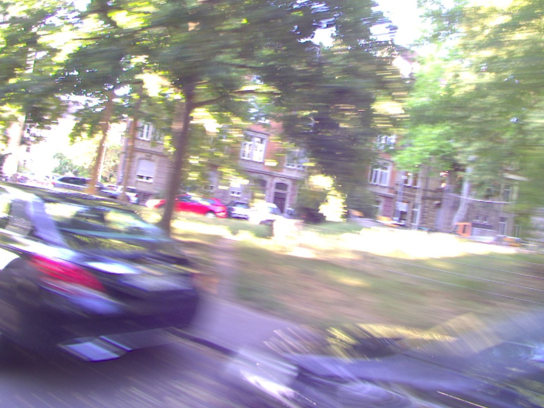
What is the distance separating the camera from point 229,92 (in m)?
5.96

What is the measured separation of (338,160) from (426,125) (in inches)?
57.4

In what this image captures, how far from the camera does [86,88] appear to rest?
21.1 feet

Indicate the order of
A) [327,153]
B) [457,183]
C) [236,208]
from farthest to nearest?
[457,183] → [236,208] → [327,153]

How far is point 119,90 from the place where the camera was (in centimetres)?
624

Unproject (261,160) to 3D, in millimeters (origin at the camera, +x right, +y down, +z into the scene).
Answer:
(-977, -4142, 40543)

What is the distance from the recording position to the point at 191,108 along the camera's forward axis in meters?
9.89

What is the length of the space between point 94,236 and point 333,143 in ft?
13.9

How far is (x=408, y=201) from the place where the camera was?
43980mm

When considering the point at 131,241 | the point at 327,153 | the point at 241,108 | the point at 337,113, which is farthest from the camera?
the point at 337,113

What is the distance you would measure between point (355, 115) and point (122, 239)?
4.95m

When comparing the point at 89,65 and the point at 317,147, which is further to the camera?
the point at 317,147

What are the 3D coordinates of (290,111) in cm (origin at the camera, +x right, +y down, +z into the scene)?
(29, -133, 616)

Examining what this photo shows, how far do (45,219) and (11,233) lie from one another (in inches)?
12.5

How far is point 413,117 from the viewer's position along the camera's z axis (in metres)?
5.61

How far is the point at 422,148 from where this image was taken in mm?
25011

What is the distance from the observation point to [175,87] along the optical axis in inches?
234

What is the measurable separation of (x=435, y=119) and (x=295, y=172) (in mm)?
35344

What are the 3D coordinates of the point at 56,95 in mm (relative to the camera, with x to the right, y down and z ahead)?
(-3607, -1762, 7300)

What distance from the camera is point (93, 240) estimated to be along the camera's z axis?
3610 mm

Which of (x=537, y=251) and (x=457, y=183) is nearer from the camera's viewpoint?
(x=537, y=251)

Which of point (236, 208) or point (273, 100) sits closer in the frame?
point (273, 100)

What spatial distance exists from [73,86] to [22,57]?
378 centimetres
